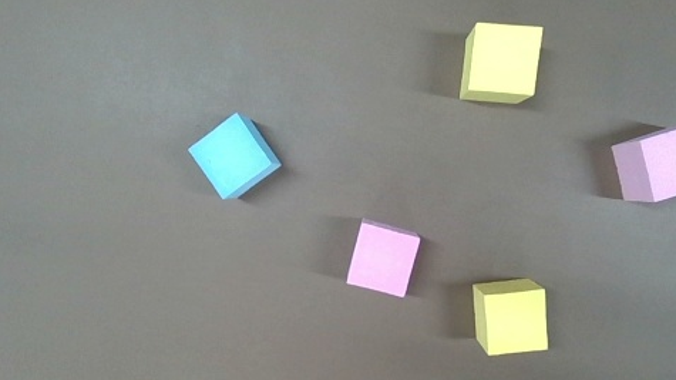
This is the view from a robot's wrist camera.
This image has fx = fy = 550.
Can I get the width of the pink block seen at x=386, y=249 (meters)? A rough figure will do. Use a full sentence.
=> A gripper closing on the pink block seen at x=386, y=249 needs an opening of about 0.06 m.
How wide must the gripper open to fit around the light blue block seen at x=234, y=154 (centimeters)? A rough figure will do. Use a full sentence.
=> The estimated width of the light blue block seen at x=234, y=154 is 7 cm.
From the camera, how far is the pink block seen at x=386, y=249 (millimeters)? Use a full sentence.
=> From the lens, the pink block seen at x=386, y=249 is about 543 mm away.
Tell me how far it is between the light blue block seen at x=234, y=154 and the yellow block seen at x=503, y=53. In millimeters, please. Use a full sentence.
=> From the light blue block seen at x=234, y=154 to the yellow block seen at x=503, y=53 it is 268 mm.
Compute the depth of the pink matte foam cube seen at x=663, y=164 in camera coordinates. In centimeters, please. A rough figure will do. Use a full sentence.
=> The distance between the lens and the pink matte foam cube seen at x=663, y=164 is 51 cm.
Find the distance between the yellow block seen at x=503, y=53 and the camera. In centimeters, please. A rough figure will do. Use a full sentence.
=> The camera is separated from the yellow block seen at x=503, y=53 by 50 cm.
